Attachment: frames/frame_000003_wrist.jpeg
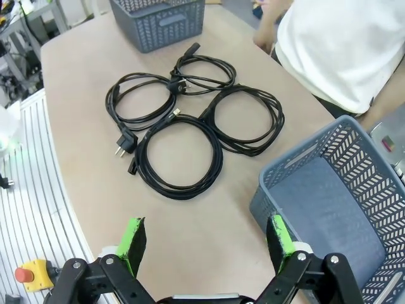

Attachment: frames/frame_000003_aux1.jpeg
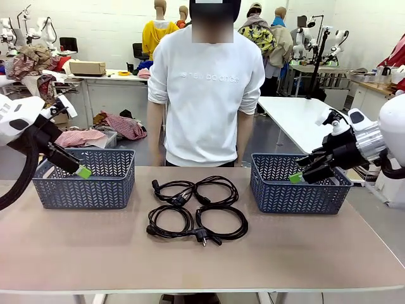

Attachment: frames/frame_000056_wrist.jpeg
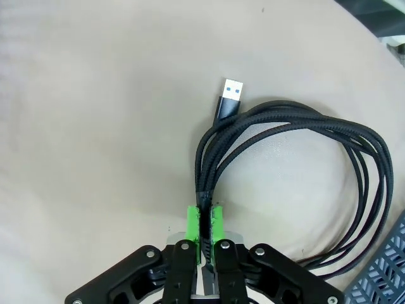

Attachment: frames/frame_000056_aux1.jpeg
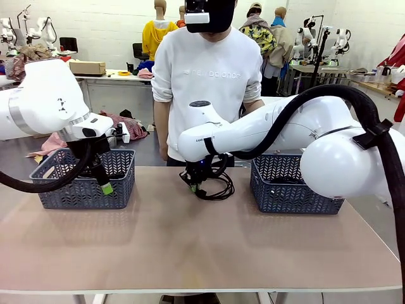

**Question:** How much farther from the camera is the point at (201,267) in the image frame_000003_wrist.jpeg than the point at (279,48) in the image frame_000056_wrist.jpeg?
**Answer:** 8.3 inches

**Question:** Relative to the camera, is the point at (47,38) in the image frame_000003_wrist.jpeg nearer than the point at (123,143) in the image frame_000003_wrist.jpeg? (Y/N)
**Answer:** N

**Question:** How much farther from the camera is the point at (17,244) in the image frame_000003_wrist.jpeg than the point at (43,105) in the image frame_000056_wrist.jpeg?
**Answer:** 12.8 inches

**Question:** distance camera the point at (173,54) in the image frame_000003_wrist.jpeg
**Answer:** roughly 22.9 inches

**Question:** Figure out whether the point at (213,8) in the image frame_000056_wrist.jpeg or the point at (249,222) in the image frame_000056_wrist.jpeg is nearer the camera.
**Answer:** the point at (213,8) in the image frame_000056_wrist.jpeg

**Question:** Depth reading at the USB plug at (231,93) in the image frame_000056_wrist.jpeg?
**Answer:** roughly 5.6 inches

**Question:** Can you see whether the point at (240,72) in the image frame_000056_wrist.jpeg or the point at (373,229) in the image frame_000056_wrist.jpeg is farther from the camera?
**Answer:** the point at (373,229) in the image frame_000056_wrist.jpeg

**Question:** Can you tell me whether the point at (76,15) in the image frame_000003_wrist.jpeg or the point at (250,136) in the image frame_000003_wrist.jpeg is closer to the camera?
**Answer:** the point at (250,136) in the image frame_000003_wrist.jpeg

